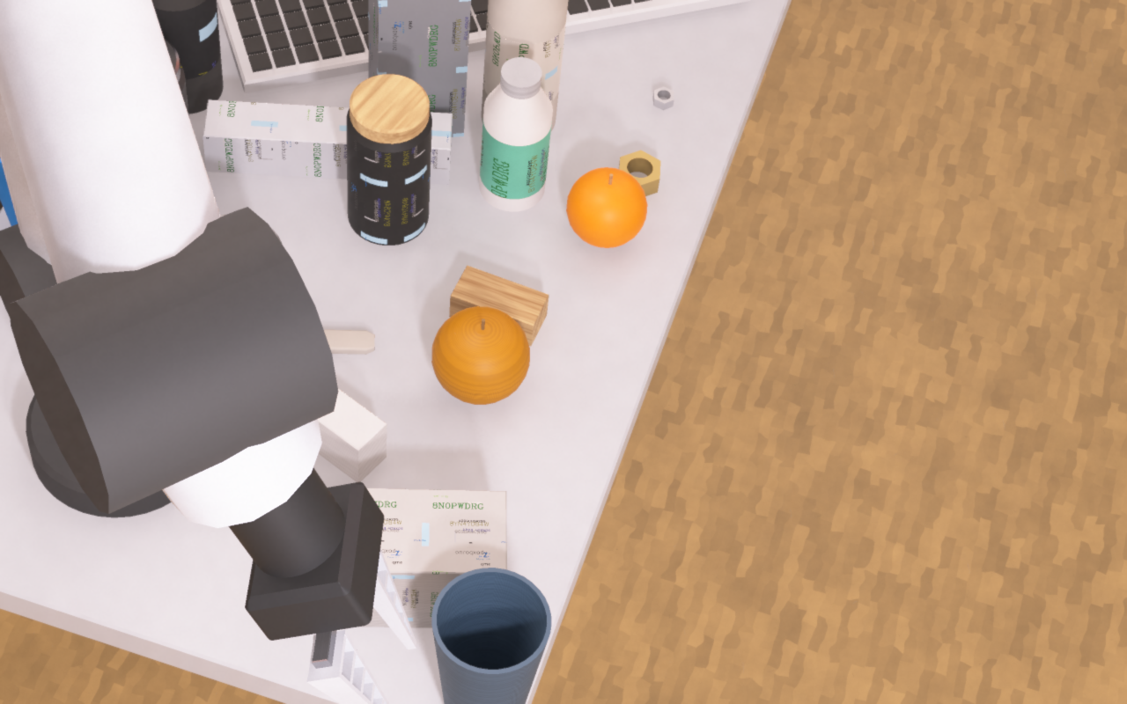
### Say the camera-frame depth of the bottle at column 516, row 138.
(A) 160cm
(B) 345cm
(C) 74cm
(A)

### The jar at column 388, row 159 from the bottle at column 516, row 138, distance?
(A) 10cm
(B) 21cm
(A)

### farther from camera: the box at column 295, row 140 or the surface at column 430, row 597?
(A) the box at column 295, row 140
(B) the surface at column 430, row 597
(A)

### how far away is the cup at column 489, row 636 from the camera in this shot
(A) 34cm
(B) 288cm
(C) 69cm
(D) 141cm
(D)

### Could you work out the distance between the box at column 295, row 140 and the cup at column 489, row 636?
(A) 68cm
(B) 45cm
(B)

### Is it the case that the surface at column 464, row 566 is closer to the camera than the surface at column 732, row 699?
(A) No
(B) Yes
(B)

